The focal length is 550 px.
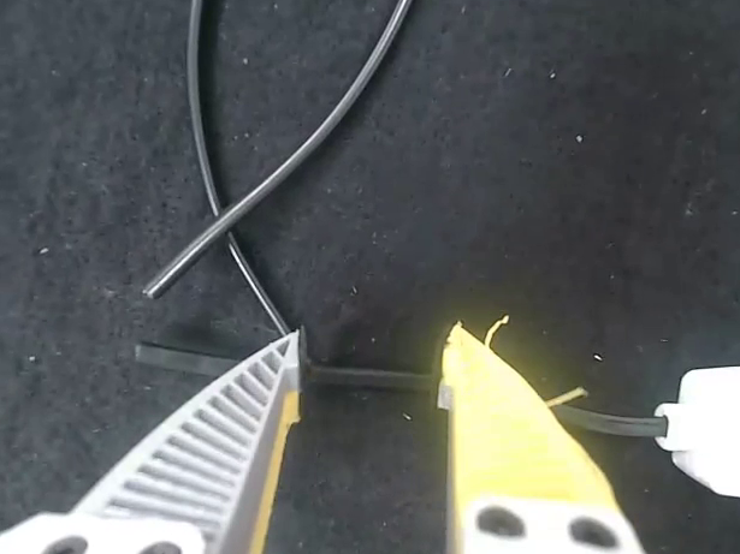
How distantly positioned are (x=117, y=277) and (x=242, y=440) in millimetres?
68

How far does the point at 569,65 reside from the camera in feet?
0.47

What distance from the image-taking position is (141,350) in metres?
0.14

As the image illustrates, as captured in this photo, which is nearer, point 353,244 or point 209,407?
point 209,407

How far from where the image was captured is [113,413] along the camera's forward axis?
0.461 ft

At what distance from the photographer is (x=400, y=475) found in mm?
147

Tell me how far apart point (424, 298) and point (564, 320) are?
0.125 feet

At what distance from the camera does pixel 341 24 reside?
0.14 meters

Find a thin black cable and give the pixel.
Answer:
[363,376]

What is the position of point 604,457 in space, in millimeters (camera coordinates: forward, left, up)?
(151, -64, -49)

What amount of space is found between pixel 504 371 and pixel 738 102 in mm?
102

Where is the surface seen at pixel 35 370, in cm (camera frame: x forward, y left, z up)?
(13.9, 8.5, -2.4)

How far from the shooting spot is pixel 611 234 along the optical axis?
146 millimetres

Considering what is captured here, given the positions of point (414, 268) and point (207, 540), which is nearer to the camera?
point (207, 540)

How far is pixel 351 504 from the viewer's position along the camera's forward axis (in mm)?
147

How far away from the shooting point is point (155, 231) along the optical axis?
0.452ft

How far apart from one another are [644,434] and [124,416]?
13.3cm

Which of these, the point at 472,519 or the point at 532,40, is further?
the point at 532,40
